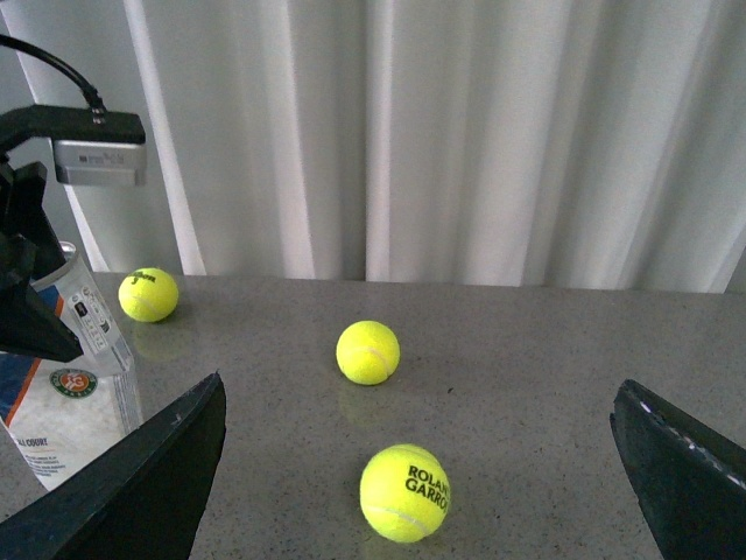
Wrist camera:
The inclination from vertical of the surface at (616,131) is 5°.
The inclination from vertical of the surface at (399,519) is 20°.
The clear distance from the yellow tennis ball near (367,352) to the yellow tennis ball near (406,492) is 13 centimetres.
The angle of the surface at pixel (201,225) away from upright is 6°.
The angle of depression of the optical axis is 28°.
